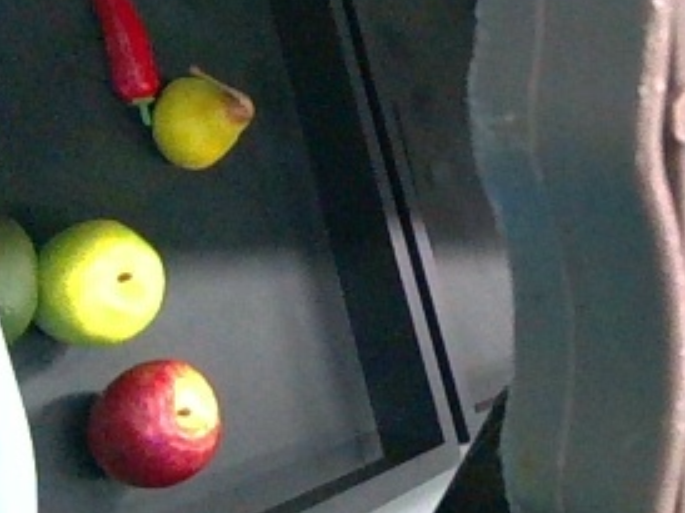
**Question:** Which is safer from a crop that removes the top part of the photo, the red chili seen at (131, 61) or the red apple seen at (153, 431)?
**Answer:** the red apple

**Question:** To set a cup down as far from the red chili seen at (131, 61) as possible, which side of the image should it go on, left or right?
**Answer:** right

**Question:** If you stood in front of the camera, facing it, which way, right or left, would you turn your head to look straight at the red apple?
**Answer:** right

